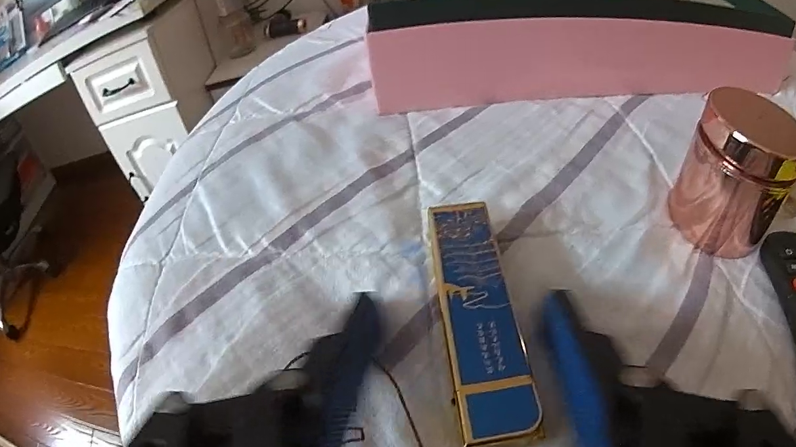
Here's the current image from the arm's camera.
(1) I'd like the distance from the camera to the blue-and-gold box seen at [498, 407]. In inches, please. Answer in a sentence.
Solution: The blue-and-gold box seen at [498, 407] is at a depth of 3.4 inches.
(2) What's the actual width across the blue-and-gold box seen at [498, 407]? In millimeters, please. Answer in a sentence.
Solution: The true width of the blue-and-gold box seen at [498, 407] is 19 millimeters.
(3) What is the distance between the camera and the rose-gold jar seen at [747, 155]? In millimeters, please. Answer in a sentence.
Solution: In this image, the depth of the rose-gold jar seen at [747, 155] is roughly 106 millimeters.
